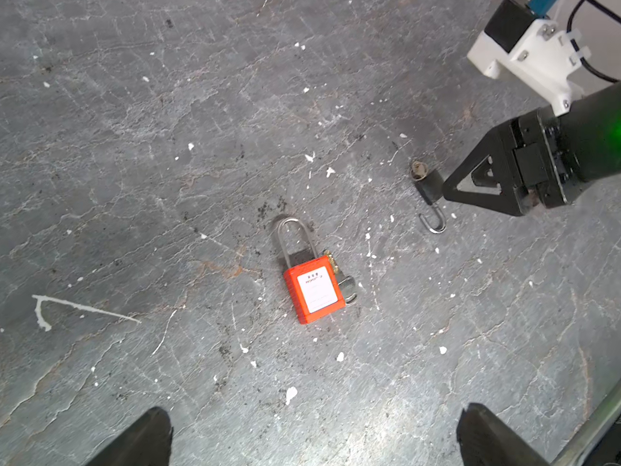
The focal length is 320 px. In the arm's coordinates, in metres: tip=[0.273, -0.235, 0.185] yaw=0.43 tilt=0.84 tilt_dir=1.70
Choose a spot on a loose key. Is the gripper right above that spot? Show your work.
Loose key: at (348, 284)
Where the gripper would land: (241, 388)
Offset right in the image ≈ 0.093 m
Offset up in the image ≈ 0.083 m
Image right, in the arm's axes = (cos(yaw), sin(yaw)) = (cos(0.43), sin(0.43)) = (0.909, 0.417)
Image up, in the arm's axes = (-sin(yaw), cos(yaw)) = (-0.417, 0.909)
Move = offset right × image right + offset up × image up = 0.093 × (0.909, 0.417) + 0.083 × (-0.417, 0.909) = (0.050, 0.114) m
Target = tip + move = (0.273, -0.235) + (0.050, 0.114) = (0.323, -0.121) m
Distance to move = √(0.050² + 0.114²) = 0.124 m
Lined up (within 0.02 m)? 0.124 ≥ 0.02, so no
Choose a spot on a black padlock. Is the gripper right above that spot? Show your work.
Black padlock: at (427, 181)
Where the gripper would land: (241, 388)
Offset right in the image ≈ 0.187 m
Offset up in the image ≈ 0.194 m
Image right, in the arm's axes = (cos(yaw), sin(yaw)) = (cos(0.43), sin(0.43)) = (0.909, 0.417)
Image up, in the arm's axes = (-sin(yaw), cos(yaw)) = (-0.417, 0.909)
Move = offset right × image right + offset up × image up = 0.187 × (0.909, 0.417) + 0.194 × (-0.417, 0.909) = (0.089, 0.254) m
Target = tip + move = (0.273, -0.235) + (0.089, 0.254) = (0.362, 0.019) m
Distance to move = √(0.089² + 0.254²) = 0.269 m
Lined up (within 0.02 m)? 0.269 ≥ 0.02, so no
